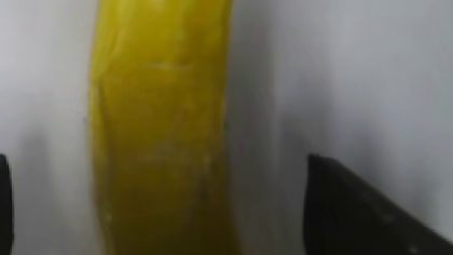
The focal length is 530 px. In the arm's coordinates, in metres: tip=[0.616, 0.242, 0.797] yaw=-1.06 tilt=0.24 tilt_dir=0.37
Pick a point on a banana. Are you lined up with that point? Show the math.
Banana: pixel (168, 82)
Spot straight below the gripper: (159, 196)
Gap right in the image ≈ 0.001 m
Gap up in the image ≈ 0.027 m
Image right, in the arm's axes = (cos(yaw), sin(yaw)) = (cos(-1.06), sin(-1.06)) = (0.489, -0.872)
Image up, in the arm's axes = (-sin(yaw), cos(yaw)) = (0.872, 0.489)
Move = gap right · image right + gap up · image up = 0.001 · (0.489, -0.872) + 0.027 · (0.872, 0.489) = (0.024, 0.012) m
Goal = tip + move = (0.616, 0.242) + (0.024, 0.012) = (0.640, 0.254) m
Distance to move = √(0.024² + 0.012²) = 0.027 m
Lined up (within 0.02 m)? 0.027 ≥ 0.02, so no
